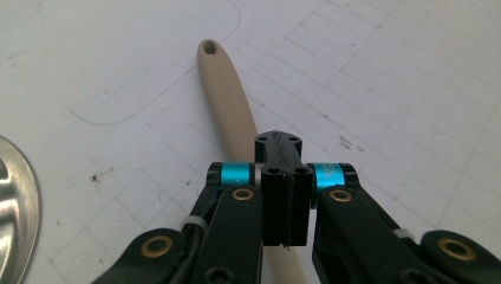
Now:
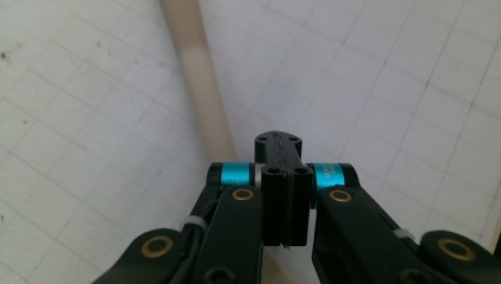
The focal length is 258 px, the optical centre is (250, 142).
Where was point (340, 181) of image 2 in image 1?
on the gripper
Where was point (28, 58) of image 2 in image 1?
[117, 184]
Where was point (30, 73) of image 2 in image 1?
[115, 202]
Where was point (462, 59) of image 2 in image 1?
out of view
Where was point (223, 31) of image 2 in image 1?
hidden
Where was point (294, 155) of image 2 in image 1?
on the gripper
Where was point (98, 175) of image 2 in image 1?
out of view
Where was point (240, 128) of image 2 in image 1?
out of view
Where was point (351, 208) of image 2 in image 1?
on the gripper
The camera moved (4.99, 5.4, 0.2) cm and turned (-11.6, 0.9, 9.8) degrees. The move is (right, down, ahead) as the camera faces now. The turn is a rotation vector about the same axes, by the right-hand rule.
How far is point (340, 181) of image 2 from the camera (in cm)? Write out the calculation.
In image 1: it moves with the camera, so can't triangulate
Estimated depth ≈ 7.6 cm
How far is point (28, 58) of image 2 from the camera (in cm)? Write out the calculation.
In image 1: (117, 184)
Lens distortion: small
With the camera's turn undone = (117, 184) rotated by (11.6, -0.9, -9.8) degrees = (119, 154)
Disparity in y = 154 - 58 = 96 px
Pixels from centre = 154 - 142 = 12 px
Depth = (focal length × move down - pixels from centre × move ahead) / disparity = (258 × 5.4 - 12 × 0.2) / 96 = (1393.2 - 2.4) / 96 = 1390.8 / 96 = 14.5 cm
